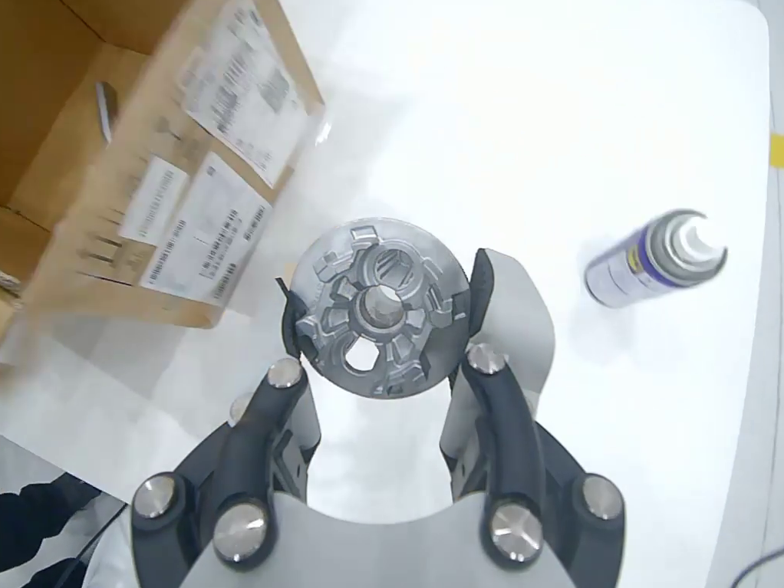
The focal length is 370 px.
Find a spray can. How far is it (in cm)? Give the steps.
Location: (648, 261)
Edge pixels: (637, 230), (668, 293)
Apparent span = √((668 − 637)² + (293 − 230)²) = 70 px
True span ≈ 3.9 cm
Distance from the camera = focal length × true span / apparent span = 370 × 3.9 / 70 = 20.6 cm
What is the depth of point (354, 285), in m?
0.118
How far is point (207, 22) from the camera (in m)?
0.198
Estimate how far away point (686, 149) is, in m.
0.299
